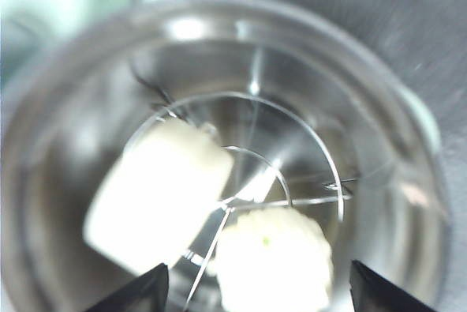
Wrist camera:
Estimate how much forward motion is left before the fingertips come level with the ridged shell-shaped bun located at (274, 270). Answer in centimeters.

It's 1.7 cm.

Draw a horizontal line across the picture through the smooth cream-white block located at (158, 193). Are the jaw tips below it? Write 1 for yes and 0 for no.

1.

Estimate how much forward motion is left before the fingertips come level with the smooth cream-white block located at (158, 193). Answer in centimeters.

It's 1.6 cm.

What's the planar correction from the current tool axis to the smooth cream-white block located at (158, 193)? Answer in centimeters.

Shift 3.8 cm left and 2.3 cm up.

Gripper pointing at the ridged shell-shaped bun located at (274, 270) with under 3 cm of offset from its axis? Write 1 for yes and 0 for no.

1

